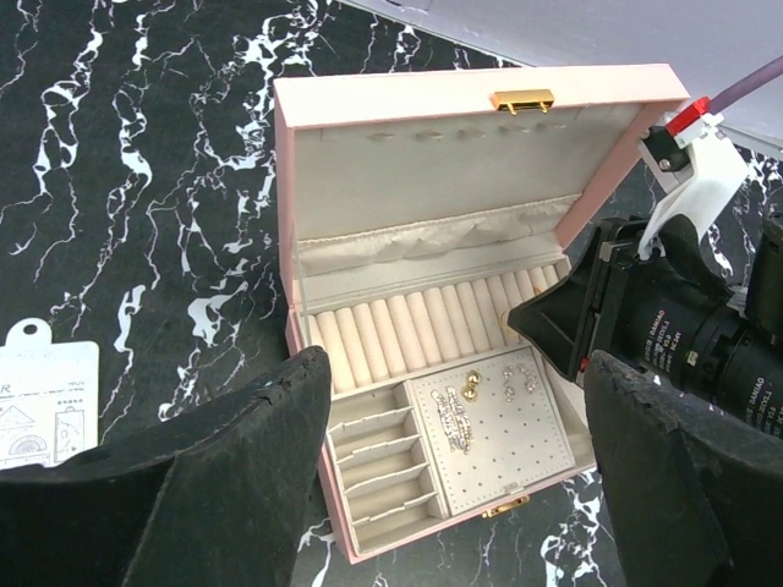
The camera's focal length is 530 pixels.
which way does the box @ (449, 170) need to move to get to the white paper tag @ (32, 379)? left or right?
left
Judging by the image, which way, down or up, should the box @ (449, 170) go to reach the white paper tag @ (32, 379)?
down
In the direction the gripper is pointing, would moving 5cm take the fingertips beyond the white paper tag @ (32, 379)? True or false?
False
